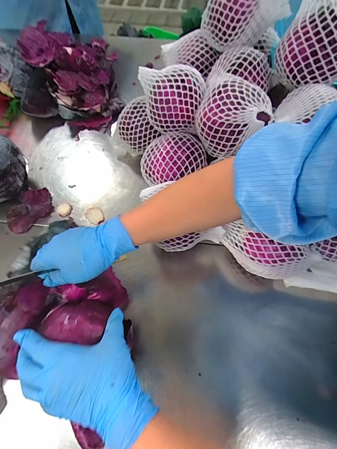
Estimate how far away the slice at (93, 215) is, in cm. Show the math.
Endpoints: (84, 215), (104, 215)
Physical size ≈ 4.4 cm
Apparent size = 104 - 84 = 20 px
Focal length ≈ 240 px
Depth = focal length * physical size / apparent size = 240 * 4.4 / 20 = 52.8 cm
